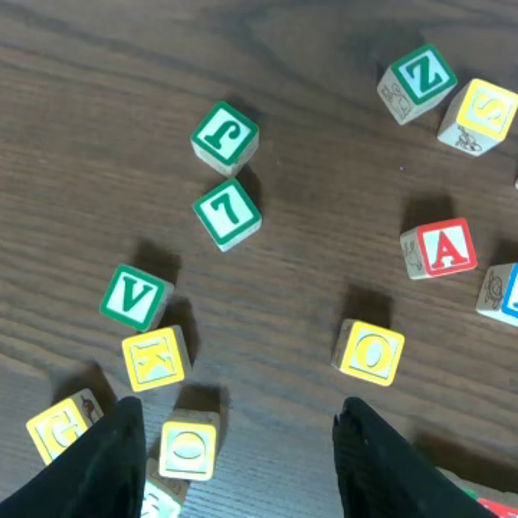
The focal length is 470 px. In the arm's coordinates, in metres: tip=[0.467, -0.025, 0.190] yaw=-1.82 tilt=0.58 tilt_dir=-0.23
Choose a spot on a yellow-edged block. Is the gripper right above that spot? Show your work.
Yellow-edged block: at (157, 361)
Going straight down, the gripper lands at: (237, 353)
Gap right in the picture: about -0.044 m
Gap up in the picture: about -0.004 m
Picture right, in the arm's axes = (cos(yaw), sin(yaw)) = (cos(-1.82), sin(-1.82)) = (-0.247, -0.969)
Picture up, in the arm's axes = (-sin(yaw), cos(yaw)) = (0.969, -0.247)
Move = gap right * picture right + gap up * picture up = -0.044 * (-0.247, -0.969) + (-0.004) * (0.969, -0.247) = (0.007, 0.044) m
Goal = tip + move = (0.467, -0.025) + (0.007, 0.044) = (0.474, 0.019) m
Length of the move = sqrt(0.007^2 + 0.044^2) = 0.045 m
Lined up (within 0.02 m)? 0.045 >= 0.02, so no
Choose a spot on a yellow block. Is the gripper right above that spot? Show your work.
Yellow block: at (489, 102)
Going straight down, the gripper lands at: (237, 353)
Gap right in the picture: about 0.144 m
Gap up in the picture: about 0.146 m
Picture right, in the arm's axes = (cos(yaw), sin(yaw)) = (cos(-1.82), sin(-1.82)) = (-0.247, -0.969)
Picture up, in the arm's axes = (-sin(yaw), cos(yaw)) = (0.969, -0.247)
Move = gap right * picture right + gap up * picture up = 0.144 * (-0.247, -0.969) + 0.146 * (0.969, -0.247) = (0.106, -0.176) m
Goal = tip + move = (0.467, -0.025) + (0.106, -0.176) = (0.573, -0.201) m
Length of the move = sqrt(0.106^2 + (-0.176)^2) = 0.205 m
Lined up (within 0.02 m)? 0.205 >= 0.02, so no
